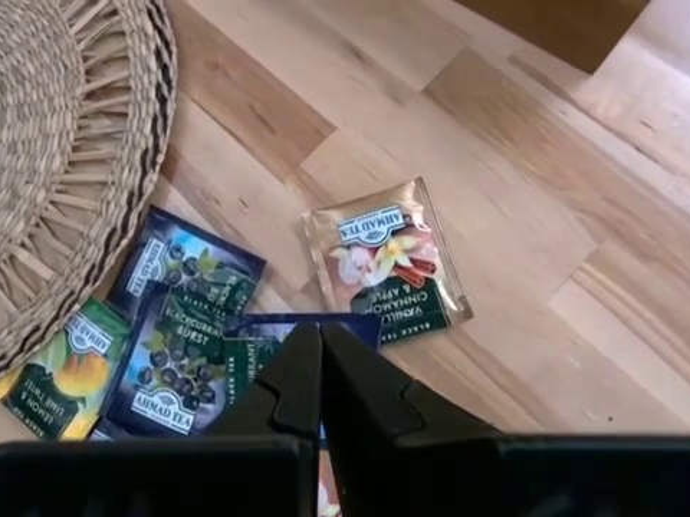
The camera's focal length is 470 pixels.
How wide is the whitish sachet at (378, 246), so I know how far to open the claw? Measure in cm. Format: JSON
Answer:
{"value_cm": 6.5}
Depth estimate for the dark navy blackcurrant sachet at (183, 257), please. Measure in cm. Format: JSON
Answer:
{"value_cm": 25.1}
